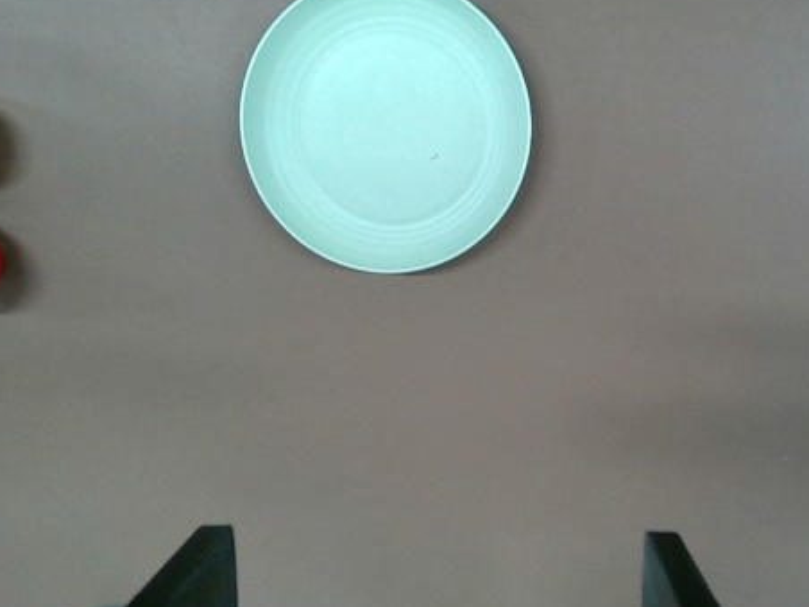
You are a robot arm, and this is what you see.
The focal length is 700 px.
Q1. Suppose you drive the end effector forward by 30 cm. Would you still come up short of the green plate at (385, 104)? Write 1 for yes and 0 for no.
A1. 1

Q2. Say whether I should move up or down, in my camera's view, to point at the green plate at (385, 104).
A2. Up.

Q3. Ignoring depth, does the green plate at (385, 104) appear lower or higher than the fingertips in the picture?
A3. Higher.

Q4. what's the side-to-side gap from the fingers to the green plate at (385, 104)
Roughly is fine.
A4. Left: 7 cm.

